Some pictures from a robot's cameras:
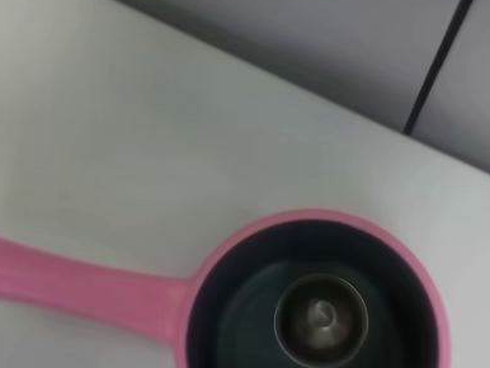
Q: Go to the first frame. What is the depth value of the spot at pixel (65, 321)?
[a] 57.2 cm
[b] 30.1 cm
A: b
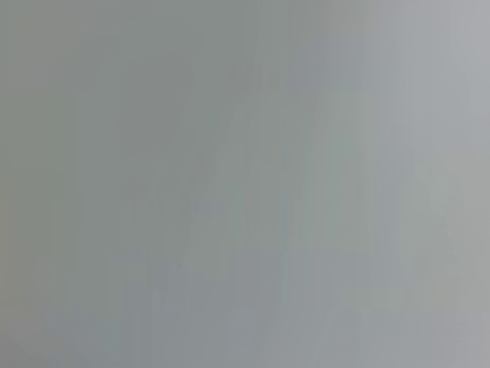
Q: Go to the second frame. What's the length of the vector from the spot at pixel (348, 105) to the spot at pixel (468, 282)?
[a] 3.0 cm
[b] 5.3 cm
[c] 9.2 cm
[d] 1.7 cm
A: c
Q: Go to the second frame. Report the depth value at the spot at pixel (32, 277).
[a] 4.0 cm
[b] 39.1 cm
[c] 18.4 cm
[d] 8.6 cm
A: b
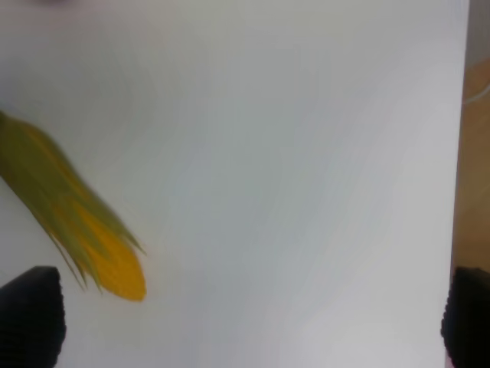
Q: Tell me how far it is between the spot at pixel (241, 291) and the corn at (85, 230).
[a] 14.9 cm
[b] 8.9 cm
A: a
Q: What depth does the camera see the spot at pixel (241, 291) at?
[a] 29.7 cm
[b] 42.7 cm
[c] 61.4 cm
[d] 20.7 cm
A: b
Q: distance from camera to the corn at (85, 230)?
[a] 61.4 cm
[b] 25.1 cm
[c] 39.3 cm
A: c
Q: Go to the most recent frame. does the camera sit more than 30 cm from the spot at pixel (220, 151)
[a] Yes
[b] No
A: a
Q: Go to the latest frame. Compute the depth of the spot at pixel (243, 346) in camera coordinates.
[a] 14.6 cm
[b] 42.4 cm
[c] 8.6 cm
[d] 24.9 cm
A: b
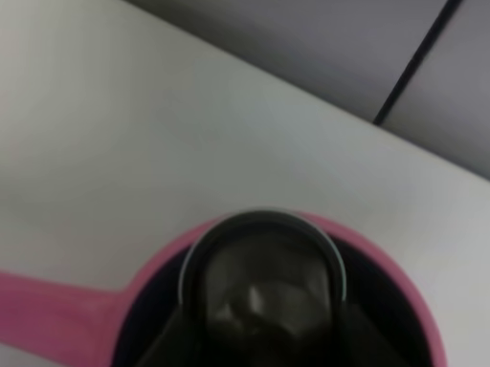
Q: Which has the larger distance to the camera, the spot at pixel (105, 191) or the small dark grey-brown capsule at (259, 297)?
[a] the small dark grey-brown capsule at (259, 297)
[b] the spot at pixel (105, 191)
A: b
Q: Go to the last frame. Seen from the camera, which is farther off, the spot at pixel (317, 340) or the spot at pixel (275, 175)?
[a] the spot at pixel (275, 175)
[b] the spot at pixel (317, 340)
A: a
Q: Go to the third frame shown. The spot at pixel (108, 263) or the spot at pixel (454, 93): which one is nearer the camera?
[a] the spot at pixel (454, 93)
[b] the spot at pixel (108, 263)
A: b
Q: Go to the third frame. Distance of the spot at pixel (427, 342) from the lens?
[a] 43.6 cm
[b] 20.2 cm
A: a
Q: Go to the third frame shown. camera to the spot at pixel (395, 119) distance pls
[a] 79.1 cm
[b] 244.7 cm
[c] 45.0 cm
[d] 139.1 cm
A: c
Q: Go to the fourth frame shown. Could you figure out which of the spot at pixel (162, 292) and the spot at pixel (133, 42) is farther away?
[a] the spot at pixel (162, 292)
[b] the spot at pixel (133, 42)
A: b
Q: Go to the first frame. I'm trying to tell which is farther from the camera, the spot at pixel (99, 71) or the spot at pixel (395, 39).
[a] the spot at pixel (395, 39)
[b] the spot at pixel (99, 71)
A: b
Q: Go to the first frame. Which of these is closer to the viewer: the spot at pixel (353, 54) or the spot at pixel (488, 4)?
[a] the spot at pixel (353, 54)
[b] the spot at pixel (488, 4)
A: b
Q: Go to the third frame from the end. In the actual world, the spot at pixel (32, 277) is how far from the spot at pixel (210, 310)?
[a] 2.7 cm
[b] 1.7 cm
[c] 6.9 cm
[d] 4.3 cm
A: c
